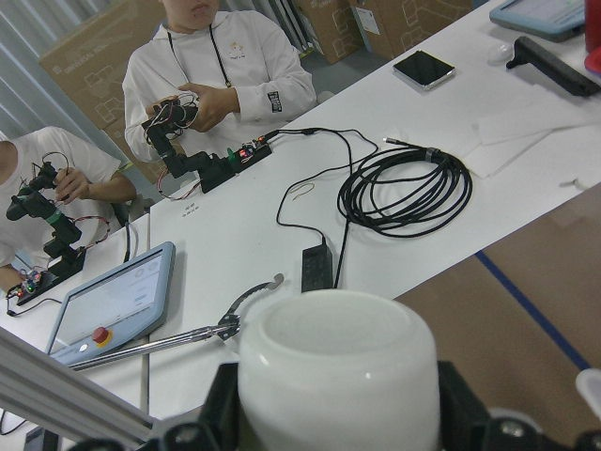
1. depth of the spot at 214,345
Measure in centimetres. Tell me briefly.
The z-distance from the camera to the spot at 214,345 is 72.5 centimetres.
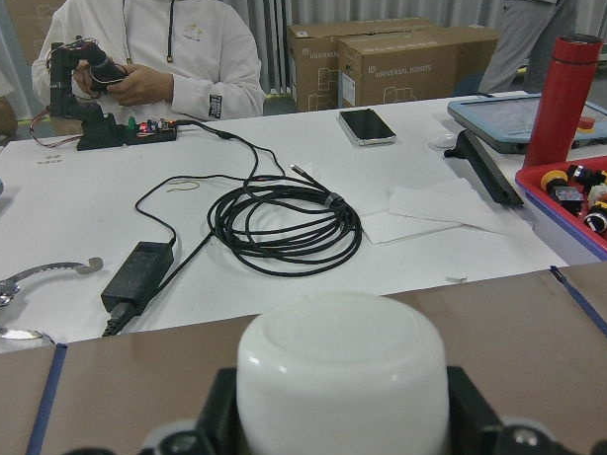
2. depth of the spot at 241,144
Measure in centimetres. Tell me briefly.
The z-distance from the camera to the spot at 241,144 is 91.8 centimetres.
